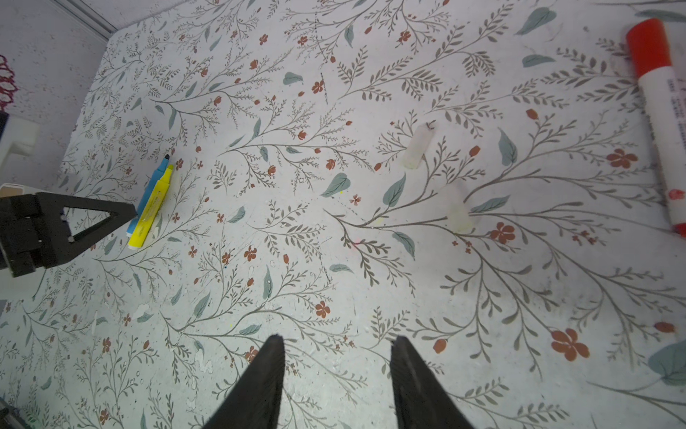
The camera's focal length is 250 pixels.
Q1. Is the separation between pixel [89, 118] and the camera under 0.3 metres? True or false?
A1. false

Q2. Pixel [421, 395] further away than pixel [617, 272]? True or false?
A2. false

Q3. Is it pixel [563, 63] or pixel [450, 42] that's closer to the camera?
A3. pixel [563, 63]

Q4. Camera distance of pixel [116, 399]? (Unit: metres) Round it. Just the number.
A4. 0.30

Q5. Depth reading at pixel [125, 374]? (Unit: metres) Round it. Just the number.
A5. 0.30

